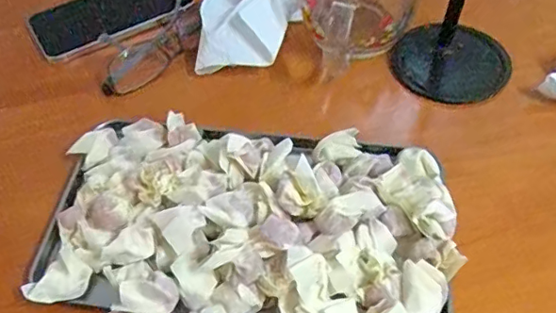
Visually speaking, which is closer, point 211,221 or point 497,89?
point 211,221

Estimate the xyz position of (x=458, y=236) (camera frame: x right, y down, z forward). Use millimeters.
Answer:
(121, 54, 358)

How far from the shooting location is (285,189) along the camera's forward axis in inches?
13.11

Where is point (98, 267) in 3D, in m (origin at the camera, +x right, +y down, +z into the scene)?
(-0.116, 0.071, 0.334)

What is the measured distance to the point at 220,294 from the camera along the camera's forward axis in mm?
317

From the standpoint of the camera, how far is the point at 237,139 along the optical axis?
0.36 meters

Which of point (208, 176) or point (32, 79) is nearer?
point (208, 176)

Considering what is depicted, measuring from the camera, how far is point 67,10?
559 mm

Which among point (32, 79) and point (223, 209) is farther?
point (32, 79)

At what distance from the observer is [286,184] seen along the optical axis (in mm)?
338

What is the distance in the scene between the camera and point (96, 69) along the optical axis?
49.1 centimetres

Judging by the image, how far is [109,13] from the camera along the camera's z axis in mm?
596

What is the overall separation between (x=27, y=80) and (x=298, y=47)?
239 millimetres

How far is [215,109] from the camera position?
458mm

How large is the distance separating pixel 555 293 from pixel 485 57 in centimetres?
21.5

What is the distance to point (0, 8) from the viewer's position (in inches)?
22.54

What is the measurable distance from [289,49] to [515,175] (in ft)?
0.68

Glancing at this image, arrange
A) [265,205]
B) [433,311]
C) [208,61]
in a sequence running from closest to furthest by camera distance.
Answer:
[433,311], [265,205], [208,61]

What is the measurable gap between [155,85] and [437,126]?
24.2 centimetres

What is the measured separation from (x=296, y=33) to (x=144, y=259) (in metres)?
0.24

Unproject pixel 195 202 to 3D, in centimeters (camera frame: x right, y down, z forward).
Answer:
(-5.4, 3.0, 34.2)

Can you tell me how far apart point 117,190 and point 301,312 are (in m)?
0.15

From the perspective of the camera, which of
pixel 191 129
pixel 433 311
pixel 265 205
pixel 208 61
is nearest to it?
pixel 433 311
